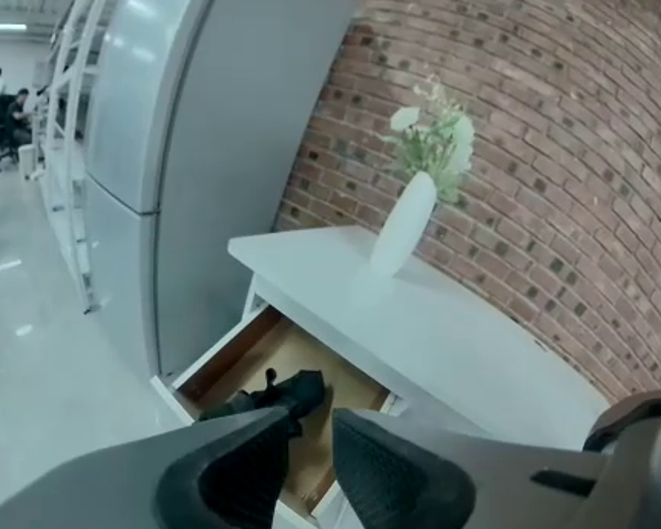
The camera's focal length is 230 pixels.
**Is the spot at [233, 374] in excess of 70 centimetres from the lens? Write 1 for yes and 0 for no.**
0

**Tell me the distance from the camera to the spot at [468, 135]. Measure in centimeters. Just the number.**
37.5

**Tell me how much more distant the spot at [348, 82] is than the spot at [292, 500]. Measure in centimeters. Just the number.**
52.2

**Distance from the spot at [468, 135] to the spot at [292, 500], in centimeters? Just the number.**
66.4

